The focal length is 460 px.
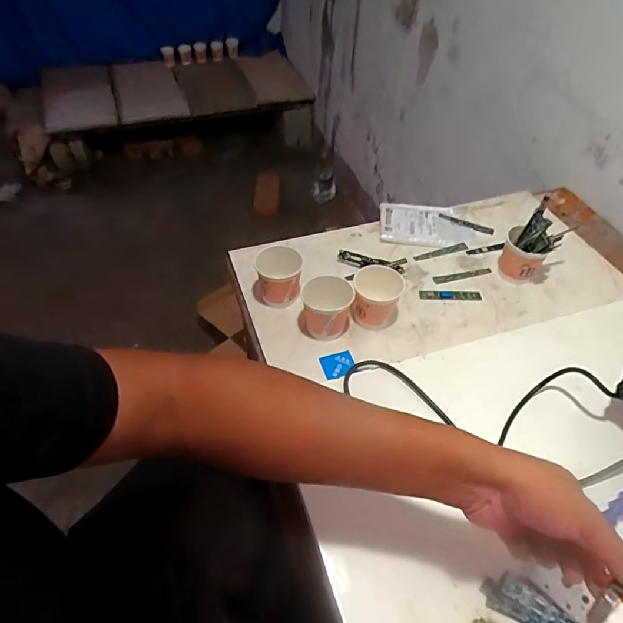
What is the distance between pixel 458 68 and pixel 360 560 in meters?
1.208

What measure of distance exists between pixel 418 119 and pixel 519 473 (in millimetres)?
1261

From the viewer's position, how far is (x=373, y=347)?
631 millimetres

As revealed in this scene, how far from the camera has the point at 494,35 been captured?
107.5cm

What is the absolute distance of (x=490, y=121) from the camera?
1.100 m

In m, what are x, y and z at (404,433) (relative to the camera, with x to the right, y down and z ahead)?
(0.073, 0.096, 0.359)

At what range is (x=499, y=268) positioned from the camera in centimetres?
73.6

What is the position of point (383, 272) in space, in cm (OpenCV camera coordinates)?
(10.1, -5.5, 63.7)

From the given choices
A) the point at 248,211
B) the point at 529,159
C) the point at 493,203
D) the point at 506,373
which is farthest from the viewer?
the point at 248,211

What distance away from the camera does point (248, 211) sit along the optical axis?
167.9 centimetres

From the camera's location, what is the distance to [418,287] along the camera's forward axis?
0.716 metres

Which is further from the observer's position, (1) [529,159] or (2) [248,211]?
(2) [248,211]

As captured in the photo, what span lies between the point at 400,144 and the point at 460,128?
0.923ft

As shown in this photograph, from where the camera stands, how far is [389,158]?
1.581 m

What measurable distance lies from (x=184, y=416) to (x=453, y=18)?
124.3cm

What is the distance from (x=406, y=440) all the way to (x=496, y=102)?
100.7 centimetres

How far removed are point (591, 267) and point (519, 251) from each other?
0.559ft

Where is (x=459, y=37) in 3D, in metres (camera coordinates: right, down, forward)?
(0.373, -0.692, 1.154)

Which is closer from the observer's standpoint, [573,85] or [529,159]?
[573,85]

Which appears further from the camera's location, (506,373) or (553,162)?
(553,162)

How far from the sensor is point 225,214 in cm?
172.0

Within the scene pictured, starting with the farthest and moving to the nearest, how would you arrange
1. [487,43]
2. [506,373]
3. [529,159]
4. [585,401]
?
1. [487,43]
2. [529,159]
3. [506,373]
4. [585,401]

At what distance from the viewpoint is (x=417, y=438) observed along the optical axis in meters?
0.354
